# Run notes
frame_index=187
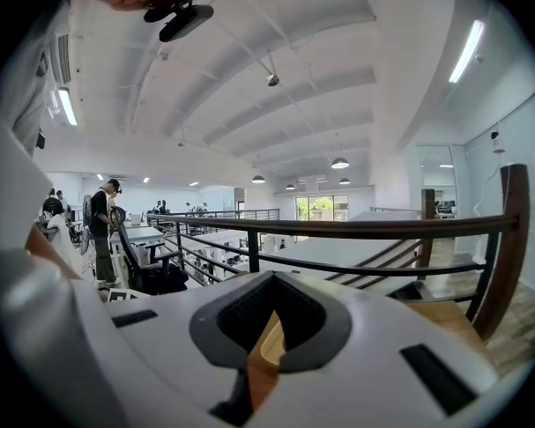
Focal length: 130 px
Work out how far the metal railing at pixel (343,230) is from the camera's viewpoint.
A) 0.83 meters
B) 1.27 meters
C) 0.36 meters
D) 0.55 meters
D) 0.55 meters
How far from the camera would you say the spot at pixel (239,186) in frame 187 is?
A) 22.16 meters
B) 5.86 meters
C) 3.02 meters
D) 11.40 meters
B) 5.86 meters
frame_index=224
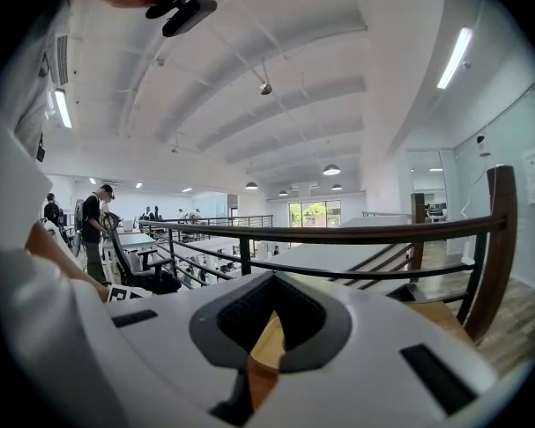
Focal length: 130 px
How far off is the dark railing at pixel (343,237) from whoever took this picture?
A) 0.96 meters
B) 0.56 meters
B) 0.56 meters
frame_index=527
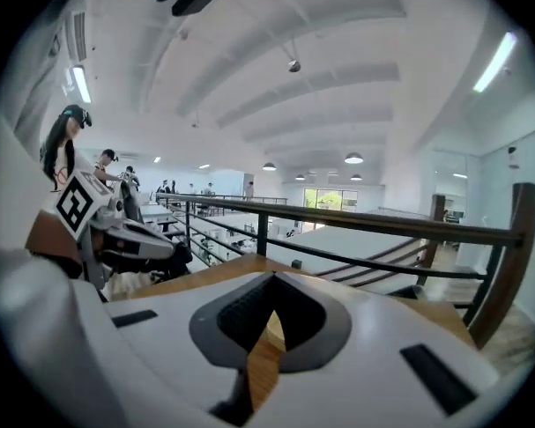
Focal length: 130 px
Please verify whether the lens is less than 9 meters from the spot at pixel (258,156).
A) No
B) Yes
B) Yes
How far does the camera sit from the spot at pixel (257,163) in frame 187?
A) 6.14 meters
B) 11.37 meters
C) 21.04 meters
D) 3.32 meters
A) 6.14 meters
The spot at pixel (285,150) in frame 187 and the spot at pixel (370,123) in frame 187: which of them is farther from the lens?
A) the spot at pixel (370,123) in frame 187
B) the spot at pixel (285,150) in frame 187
B) the spot at pixel (285,150) in frame 187
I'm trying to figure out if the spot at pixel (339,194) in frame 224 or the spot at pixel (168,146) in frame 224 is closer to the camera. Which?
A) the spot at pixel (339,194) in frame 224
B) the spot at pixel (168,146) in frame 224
B) the spot at pixel (168,146) in frame 224
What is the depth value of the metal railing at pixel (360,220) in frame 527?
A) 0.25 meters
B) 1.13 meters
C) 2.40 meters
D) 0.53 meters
D) 0.53 meters
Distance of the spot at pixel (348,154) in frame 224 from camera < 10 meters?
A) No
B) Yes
B) Yes
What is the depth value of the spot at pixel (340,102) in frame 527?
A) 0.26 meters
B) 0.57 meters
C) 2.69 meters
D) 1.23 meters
C) 2.69 meters
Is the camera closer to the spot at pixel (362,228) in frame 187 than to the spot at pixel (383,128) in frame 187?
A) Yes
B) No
A) Yes
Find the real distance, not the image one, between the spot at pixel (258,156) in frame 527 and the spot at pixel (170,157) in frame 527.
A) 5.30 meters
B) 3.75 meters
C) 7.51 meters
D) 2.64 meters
B) 3.75 meters
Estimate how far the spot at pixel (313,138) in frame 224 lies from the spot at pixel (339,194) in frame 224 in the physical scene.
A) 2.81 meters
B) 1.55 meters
A) 2.81 meters
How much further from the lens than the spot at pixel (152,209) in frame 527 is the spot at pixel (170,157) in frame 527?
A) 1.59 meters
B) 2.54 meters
B) 2.54 meters
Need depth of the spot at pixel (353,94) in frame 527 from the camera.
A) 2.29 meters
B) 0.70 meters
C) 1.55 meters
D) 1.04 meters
A) 2.29 meters
